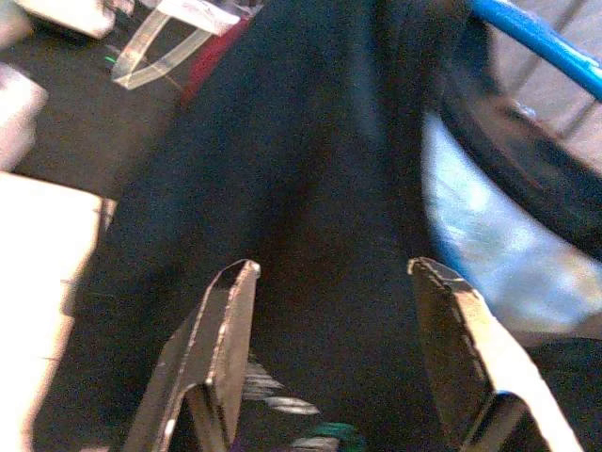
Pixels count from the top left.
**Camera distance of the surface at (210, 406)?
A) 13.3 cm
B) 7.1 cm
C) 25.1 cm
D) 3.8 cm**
B

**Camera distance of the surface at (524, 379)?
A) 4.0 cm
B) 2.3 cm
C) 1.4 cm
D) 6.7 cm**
D

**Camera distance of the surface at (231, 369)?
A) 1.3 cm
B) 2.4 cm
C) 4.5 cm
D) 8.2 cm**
D

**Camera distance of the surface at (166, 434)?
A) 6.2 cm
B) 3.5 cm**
A

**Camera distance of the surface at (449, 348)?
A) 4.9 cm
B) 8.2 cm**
B

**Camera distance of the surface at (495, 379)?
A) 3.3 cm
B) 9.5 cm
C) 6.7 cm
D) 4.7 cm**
C

